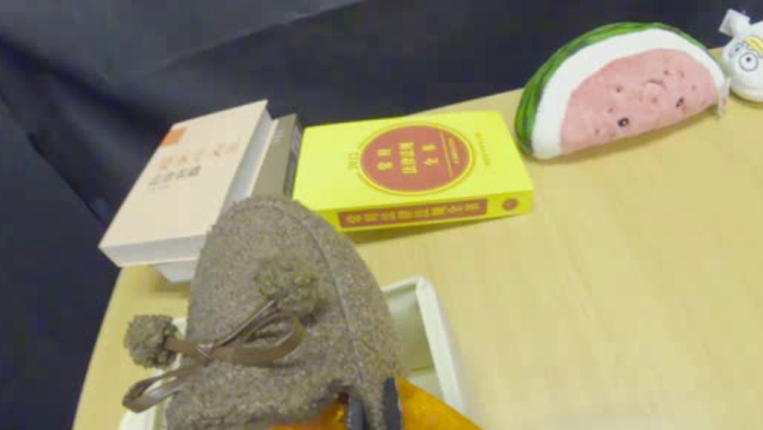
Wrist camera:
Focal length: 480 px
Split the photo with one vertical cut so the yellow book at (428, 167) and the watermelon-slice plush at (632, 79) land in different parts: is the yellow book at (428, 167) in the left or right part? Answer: left
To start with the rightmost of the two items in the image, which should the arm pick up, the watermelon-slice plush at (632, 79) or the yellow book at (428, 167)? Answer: the watermelon-slice plush
